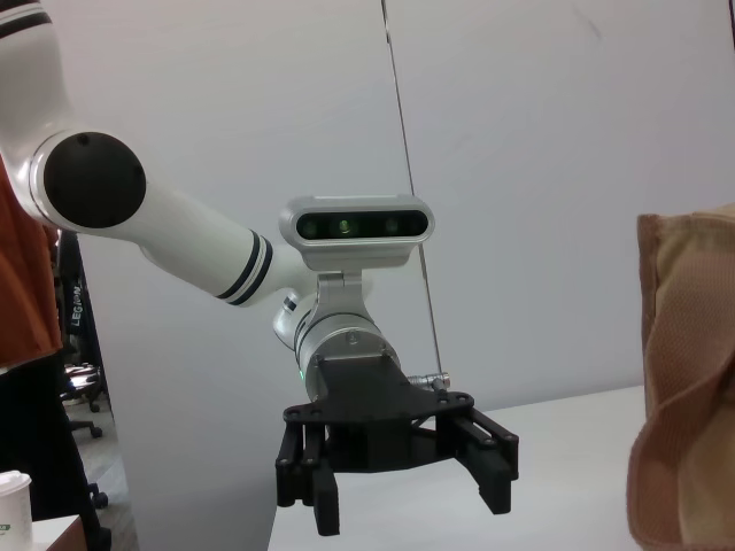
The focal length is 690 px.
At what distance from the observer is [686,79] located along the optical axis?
0.838 meters

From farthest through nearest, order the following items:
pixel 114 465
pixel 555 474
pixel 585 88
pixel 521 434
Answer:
pixel 114 465 > pixel 585 88 > pixel 521 434 > pixel 555 474

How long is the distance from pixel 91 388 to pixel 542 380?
425.8 centimetres

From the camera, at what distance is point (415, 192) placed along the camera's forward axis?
82.1cm

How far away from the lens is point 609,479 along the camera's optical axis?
0.583 meters

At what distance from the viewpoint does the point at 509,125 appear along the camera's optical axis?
2.707ft

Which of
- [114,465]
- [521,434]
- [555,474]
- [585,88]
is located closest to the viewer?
[555,474]

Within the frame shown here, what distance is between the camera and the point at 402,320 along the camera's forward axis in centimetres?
83.1

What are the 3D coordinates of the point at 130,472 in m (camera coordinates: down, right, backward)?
(0.231, -0.289, -0.827)

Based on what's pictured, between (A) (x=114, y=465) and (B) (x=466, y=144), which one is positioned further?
(A) (x=114, y=465)

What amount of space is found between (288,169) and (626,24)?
433 millimetres

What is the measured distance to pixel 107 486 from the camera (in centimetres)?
303.2

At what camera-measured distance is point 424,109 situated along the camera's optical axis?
0.816m

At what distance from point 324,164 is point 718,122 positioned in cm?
47.6

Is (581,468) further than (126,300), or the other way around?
(126,300)

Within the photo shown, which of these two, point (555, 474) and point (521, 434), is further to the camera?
point (521, 434)

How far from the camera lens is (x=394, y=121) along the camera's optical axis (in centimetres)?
81.4

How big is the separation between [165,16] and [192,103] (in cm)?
9.9

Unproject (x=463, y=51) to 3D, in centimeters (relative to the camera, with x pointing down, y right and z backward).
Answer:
(-26.4, 10.3, -81.6)

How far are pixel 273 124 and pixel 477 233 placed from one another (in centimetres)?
27.0

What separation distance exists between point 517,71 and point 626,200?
0.663 feet

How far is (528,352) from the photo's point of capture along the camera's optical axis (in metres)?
0.843

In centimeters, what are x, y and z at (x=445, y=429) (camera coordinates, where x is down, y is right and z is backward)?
(7.7, 3.5, -34.9)
